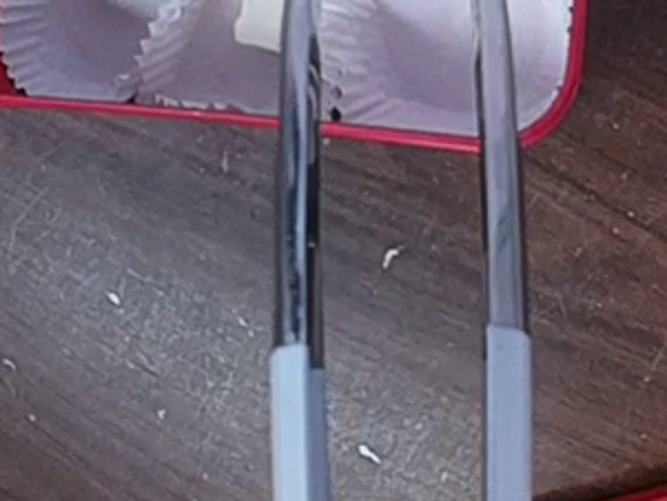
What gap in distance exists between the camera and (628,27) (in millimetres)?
206

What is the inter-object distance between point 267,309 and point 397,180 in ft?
0.201

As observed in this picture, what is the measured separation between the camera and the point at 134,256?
0.258 m

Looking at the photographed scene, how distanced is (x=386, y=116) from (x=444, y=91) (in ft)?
0.066

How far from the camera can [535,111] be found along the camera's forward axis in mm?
195

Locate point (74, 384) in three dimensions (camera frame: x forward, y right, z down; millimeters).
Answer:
(274, -99, 52)

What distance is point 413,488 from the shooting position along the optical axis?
248 millimetres

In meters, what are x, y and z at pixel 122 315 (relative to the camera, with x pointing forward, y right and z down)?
(0.264, -0.076, 0.024)

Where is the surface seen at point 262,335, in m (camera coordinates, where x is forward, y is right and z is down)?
(0.251, -0.024, 0.029)

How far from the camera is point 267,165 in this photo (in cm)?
24.1

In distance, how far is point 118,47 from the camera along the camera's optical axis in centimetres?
24.0

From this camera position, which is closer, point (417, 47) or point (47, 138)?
point (417, 47)

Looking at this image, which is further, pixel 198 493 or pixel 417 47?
pixel 198 493

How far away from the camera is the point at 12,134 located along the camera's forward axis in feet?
0.864

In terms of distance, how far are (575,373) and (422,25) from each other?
4.65 inches

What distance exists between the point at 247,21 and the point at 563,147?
102mm

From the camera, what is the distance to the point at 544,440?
0.234 m

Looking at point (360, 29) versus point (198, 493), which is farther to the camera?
point (198, 493)

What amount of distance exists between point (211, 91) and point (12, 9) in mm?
81

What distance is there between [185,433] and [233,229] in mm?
79

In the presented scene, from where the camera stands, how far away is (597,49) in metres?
0.210

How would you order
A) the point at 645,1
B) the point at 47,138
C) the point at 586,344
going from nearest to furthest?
the point at 645,1, the point at 586,344, the point at 47,138

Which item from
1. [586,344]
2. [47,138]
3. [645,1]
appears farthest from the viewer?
[47,138]
